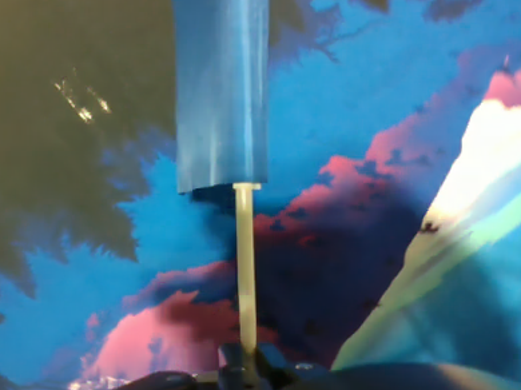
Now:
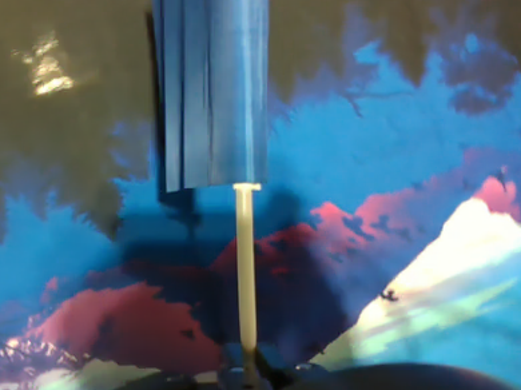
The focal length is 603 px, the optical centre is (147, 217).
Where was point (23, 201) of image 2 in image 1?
[40, 251]
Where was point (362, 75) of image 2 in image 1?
[326, 21]
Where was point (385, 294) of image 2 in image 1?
[423, 227]
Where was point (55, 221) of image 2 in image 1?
[77, 260]
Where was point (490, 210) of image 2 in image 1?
[506, 106]
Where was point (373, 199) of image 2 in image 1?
[379, 138]
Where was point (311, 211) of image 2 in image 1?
[320, 170]
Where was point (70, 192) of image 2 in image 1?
[82, 230]
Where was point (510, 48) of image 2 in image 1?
out of view
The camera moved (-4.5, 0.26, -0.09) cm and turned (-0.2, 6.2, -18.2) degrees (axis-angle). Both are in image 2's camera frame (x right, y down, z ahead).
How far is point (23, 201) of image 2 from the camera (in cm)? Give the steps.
Same point in image 1: (40, 251)
Lens distortion: small
Without the rotation = (40, 251) rotated by (0.2, -6.2, 18.2) degrees = (-33, 203)
Shift in x = -33 - 23 = -56 px
Pixels from centre = -33 - 147 = -180 px
Depth = (focal length × move right - pixels from centre × move ahead) / shift = (603 × (-4.5) - (-180) × (-0.09)) / (-56) = (-2713.5 - 16.2) / (-56) = -2729.7 / (-56) = 48.7 cm
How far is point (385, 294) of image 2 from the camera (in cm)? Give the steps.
Same point in image 1: (423, 227)
Lens distortion: small
Without the rotation = (423, 227) rotated by (0.2, -6.2, 18.2) degrees = (333, 297)
Shift in x = 333 - 385 = -52 px
Pixels from centre = 333 - 147 = 186 px
Depth = (focal length × move right - pixels from centre × move ahead) / shift = (603 × (-4.5) - 186 × (-0.09)) / (-52) = (-2713.5 - (-16.74)) / (-52) = -2696.76 / (-52) = 51.9 cm
